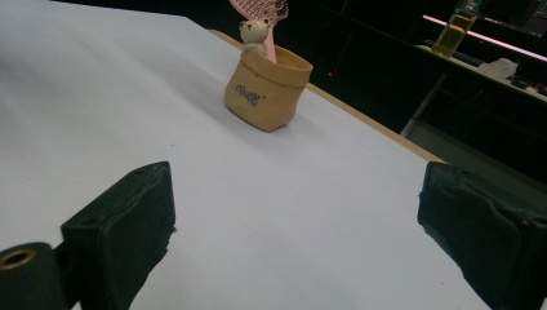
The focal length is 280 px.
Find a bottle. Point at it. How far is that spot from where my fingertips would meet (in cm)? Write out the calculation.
Where the fingertips would meet: at (295, 171), depth ≈ 11.2 cm
Bottle: at (458, 22), depth ≈ 104.3 cm
Forward = object depth - fingertip depth = 104.3 - 11.2 = 93.1 cm
Right of the fingertips ≈ 68.8 cm
Down from the fingertips ≈ -50.2 cm
Distance = √(forward² + right² + down²) = √(93.1² + 68.8² + (-50.2)²) = 126.2 cm
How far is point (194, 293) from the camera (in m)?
0.148
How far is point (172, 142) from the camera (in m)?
0.248
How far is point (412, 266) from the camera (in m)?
0.216
